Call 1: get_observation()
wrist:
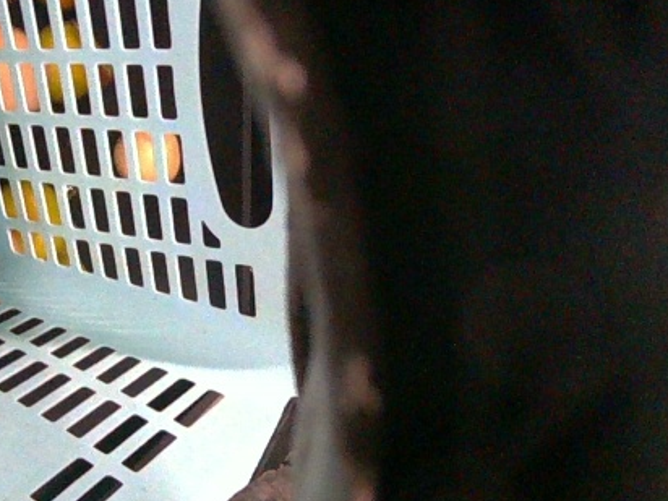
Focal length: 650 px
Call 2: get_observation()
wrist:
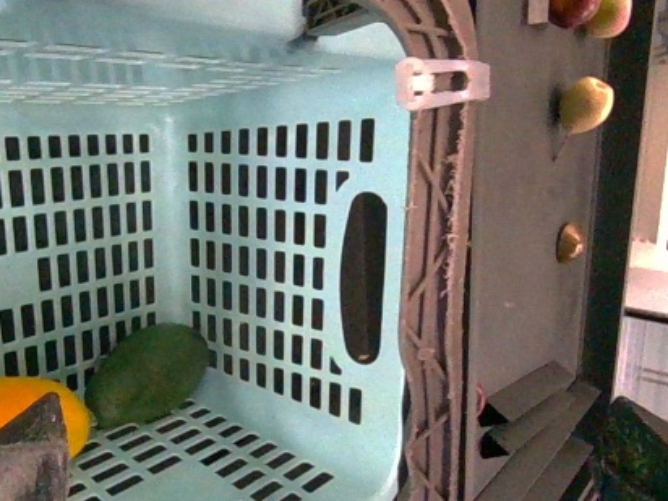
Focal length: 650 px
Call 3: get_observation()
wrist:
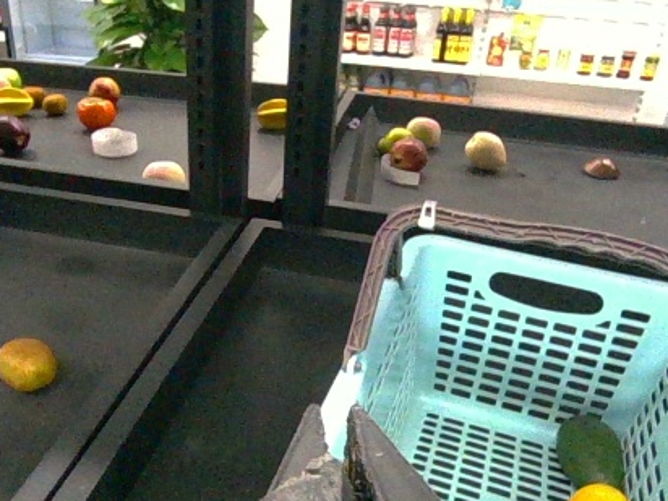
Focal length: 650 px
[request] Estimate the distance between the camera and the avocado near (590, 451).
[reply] That's 62.0 centimeters.
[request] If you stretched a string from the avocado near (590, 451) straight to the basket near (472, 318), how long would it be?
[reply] approx 16.6 centimeters
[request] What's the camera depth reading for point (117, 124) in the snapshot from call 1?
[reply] Its depth is about 26.4 centimeters.
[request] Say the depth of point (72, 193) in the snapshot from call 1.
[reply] About 29.1 centimeters.
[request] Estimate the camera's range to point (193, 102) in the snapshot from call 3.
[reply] The camera is 91.8 centimeters from point (193, 102) in the snapshot from call 3.
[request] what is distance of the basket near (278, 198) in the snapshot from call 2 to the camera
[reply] 41.5 centimeters.
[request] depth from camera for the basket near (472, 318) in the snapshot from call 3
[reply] Around 67.9 centimeters.
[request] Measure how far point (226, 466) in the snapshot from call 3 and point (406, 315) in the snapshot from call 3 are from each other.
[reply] I get 23.0 centimeters.
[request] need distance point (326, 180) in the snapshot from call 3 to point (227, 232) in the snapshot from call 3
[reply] Approximately 16.7 centimeters.
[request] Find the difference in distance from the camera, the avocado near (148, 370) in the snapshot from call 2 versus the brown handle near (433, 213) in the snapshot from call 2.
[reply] Close to 25.7 centimeters.
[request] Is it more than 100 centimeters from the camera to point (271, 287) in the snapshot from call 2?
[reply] No
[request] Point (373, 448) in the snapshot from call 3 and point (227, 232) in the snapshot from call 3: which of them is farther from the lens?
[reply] Point (227, 232) in the snapshot from call 3 sits farther back.
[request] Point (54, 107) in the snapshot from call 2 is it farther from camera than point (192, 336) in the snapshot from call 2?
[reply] No
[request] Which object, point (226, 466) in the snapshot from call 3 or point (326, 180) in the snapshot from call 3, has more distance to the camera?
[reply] point (326, 180) in the snapshot from call 3
